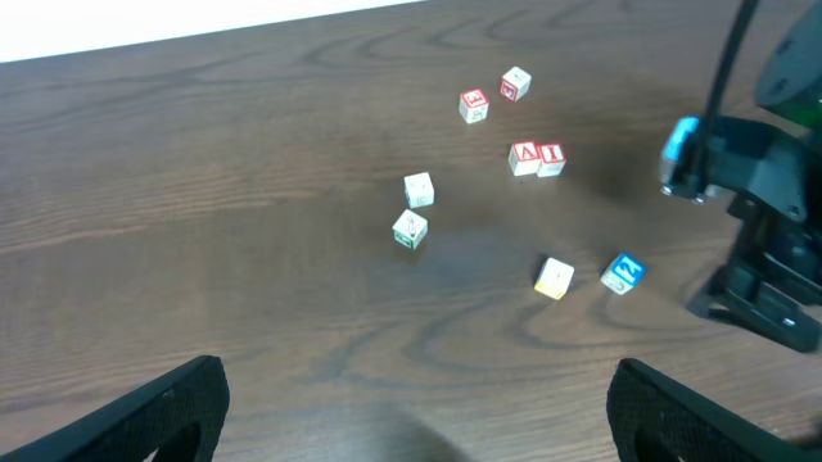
Do you know how far the fingertips are from the plain pale block at pixel [552, 286]? Round it. Answer: 0.39 m
